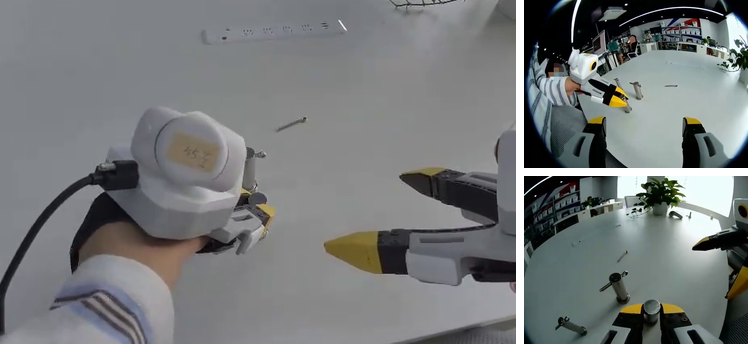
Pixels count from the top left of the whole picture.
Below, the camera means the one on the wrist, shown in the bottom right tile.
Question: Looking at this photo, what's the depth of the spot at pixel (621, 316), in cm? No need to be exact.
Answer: 8 centimeters.

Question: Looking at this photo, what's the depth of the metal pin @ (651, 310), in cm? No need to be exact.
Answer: 9 centimeters.

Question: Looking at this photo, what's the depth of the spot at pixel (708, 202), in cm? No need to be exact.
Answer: 134 centimeters.

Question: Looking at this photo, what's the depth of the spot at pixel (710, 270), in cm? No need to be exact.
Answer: 21 centimeters.

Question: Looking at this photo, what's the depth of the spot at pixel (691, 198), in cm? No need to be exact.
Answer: 160 centimeters.

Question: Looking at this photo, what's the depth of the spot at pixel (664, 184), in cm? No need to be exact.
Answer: 56 centimeters.

